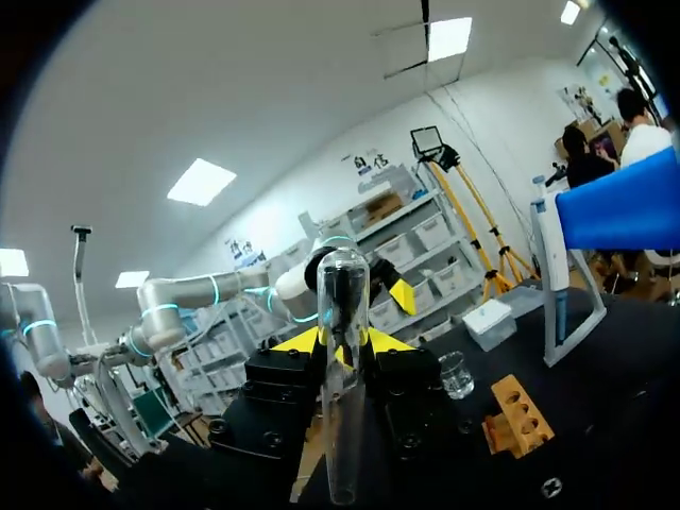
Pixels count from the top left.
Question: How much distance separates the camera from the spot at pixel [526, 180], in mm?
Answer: Depth: 1899 millimeters.

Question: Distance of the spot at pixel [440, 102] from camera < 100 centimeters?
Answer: Nope.

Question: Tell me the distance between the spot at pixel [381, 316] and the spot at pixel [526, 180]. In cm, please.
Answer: It comes to 228.7 centimeters.

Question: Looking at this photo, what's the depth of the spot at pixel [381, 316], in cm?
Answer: Roughly 181.4 centimeters.

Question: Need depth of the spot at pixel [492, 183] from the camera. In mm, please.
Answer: Maybe 2002 millimeters.

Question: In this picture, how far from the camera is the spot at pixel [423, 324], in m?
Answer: Depth: 1.952 meters.

